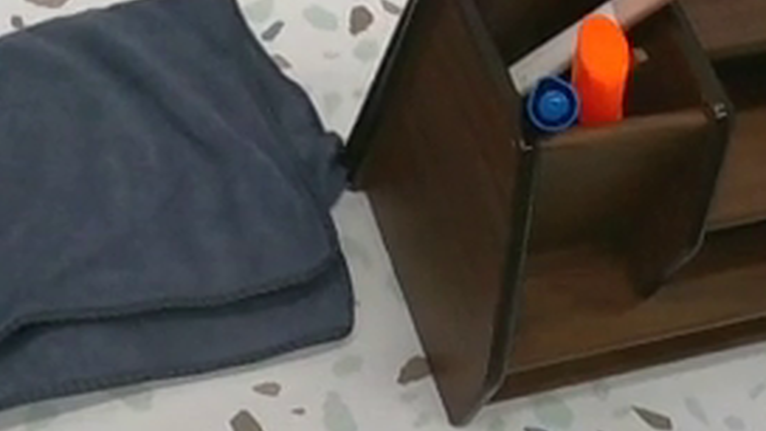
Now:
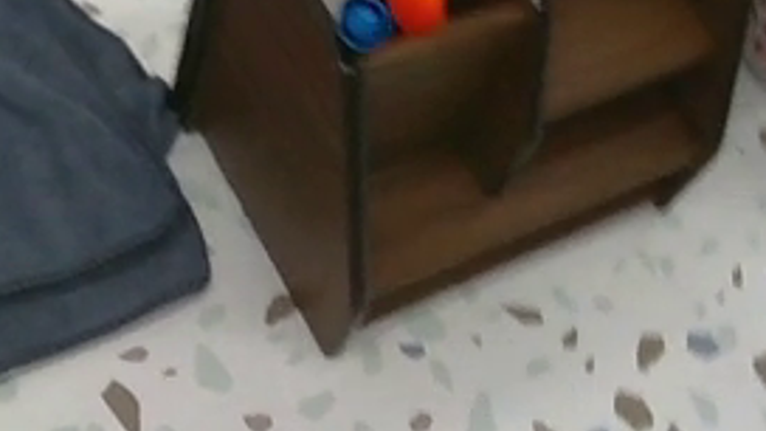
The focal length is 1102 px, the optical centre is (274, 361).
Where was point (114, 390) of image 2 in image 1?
[242, 418]
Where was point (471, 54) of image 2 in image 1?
[646, 153]
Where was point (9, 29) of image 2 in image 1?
[204, 68]
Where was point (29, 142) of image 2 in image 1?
[204, 173]
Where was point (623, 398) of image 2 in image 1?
out of view
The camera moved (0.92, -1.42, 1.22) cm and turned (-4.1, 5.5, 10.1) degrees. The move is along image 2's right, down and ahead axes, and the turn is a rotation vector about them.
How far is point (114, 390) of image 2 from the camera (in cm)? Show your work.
Same point in image 1: (242, 418)
Lens distortion: small
Corrected for the turn = (242, 418) rotated by (4.1, -5.5, -10.1) degrees = (140, 354)
Parallax in y = 354 − 390 = -36 px
Pixels from centre = 354 − 361 = -7 px
Depth = (focal length × move down − pixels from centre × move ahead) ÷ parallax = (1102 × (-1.42) − (-7) × 1.22) ÷ (-36) = (-1564.84 − (-8.54)) ÷ (-36) = -1556.3 ÷ (-36) = 43.2 cm
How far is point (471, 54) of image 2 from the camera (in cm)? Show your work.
Same point in image 1: (646, 153)
Lens distortion: small
Corrected for the turn = (646, 153) rotated by (4.1, -5.5, -10.1) degrees = (489, 24)
Parallax in y = 24 − 54 = -30 px
Pixels from centre = 24 − 361 = -337 px
Depth = (focal length × move down − pixels from centre × move ahead) ÷ parallax = (1102 × (-1.42) − (-337) × 1.22) ÷ (-30) = (-1564.84 − (-411.14)) ÷ (-30) = -1153.7 ÷ (-30) = 38.5 cm
